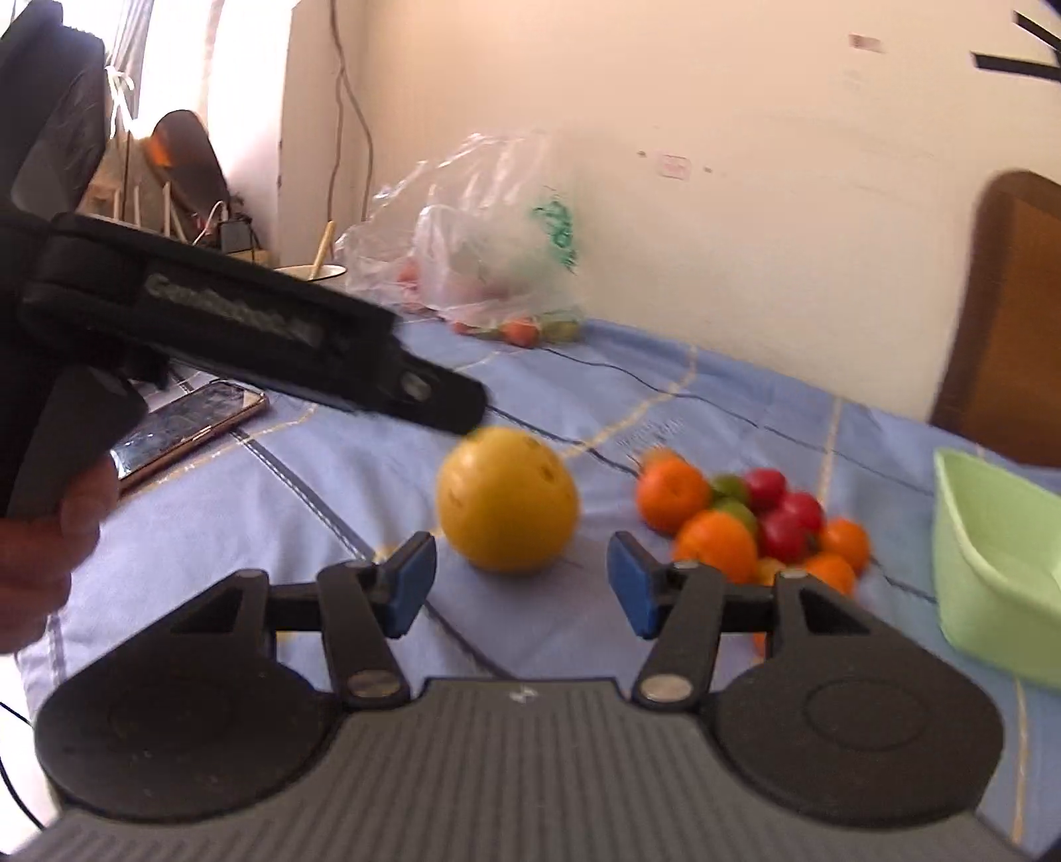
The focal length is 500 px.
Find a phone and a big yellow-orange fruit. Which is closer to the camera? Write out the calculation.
Phone: pixel (186, 423), depth ≈ 29.5 cm
Big yellow-orange fruit: pixel (506, 498), depth ≈ 18.9 cm
Comparison: 18.9 < 29.5
Answer: big yellow-orange fruit
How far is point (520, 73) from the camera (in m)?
0.512
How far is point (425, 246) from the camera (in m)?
0.453
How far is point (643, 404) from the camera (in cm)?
39.3
